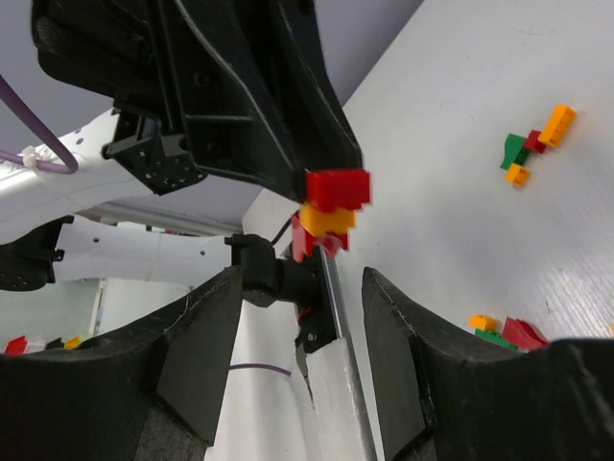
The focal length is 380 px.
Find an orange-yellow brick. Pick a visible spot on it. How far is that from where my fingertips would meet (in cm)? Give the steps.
Where the fingertips would meet: pixel (301, 275), depth ≈ 14.9 cm
Orange-yellow brick: pixel (553, 133), depth ≈ 31.0 cm
Ahead = object depth − fingertip depth = 31.0 − 14.9 = 16.1 cm
Right of the fingertips ≈ 20.4 cm
Down from the fingertips ≈ -9.7 cm
Straight-line distance = √(ahead² + right² + down²) = √(16.1² + 20.4² + (-9.7)²) = 27.7 cm
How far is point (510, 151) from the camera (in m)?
0.338
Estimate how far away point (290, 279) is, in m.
0.541
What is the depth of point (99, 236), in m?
0.425
